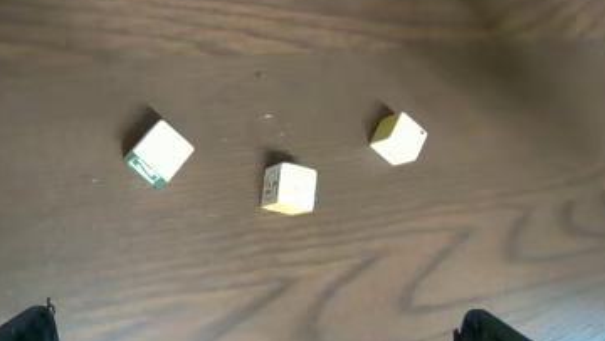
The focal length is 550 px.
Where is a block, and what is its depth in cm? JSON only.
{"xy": [158, 157], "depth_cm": 35.7}
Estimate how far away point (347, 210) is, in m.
0.449
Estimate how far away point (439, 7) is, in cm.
55.2
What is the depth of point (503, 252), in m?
0.517
